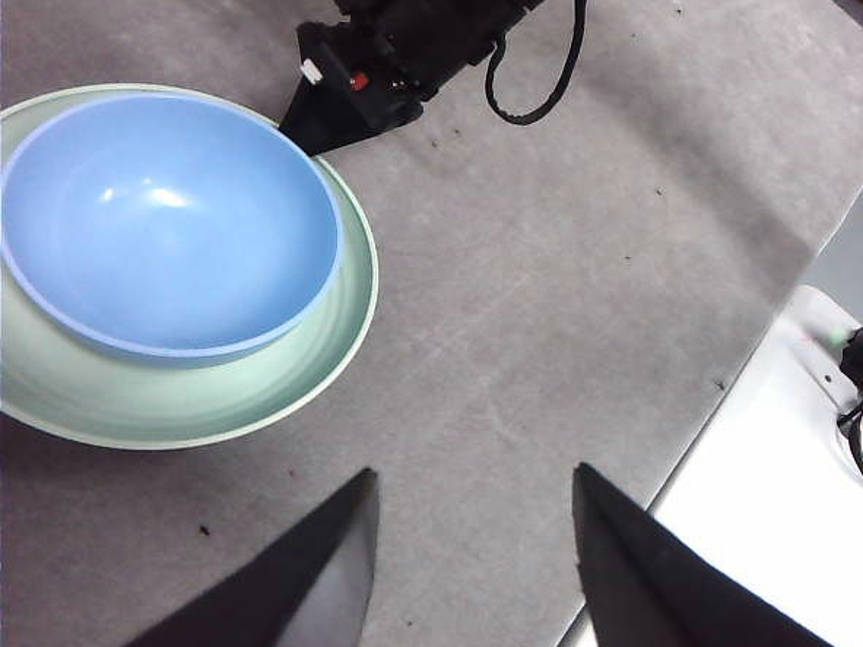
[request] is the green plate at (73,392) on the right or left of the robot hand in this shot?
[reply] Left
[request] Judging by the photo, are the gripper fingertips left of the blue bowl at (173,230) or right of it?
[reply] Right
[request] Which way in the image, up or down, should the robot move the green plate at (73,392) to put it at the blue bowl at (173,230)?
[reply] Up
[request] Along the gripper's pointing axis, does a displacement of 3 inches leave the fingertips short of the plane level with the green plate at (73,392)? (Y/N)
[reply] Y
